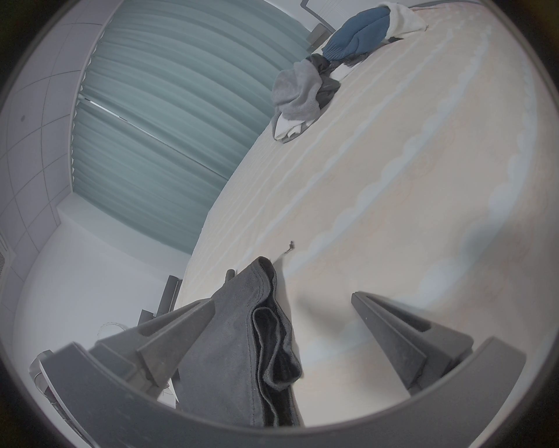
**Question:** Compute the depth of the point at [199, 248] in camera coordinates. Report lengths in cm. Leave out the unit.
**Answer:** 78.8

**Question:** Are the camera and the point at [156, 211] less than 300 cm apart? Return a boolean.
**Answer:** True

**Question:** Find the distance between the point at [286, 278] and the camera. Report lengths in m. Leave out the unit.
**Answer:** 0.137

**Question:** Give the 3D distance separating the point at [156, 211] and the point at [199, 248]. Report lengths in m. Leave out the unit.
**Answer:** 1.570

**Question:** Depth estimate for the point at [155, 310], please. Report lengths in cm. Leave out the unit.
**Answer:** 161.5

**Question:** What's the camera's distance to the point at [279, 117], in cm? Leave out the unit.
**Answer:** 33.2

